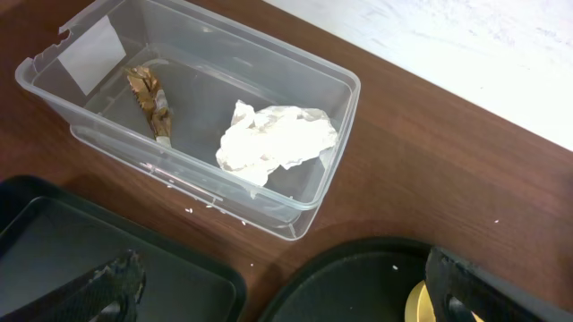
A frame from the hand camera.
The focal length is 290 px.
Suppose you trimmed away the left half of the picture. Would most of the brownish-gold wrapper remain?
no
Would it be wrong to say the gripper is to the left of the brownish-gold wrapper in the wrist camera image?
yes
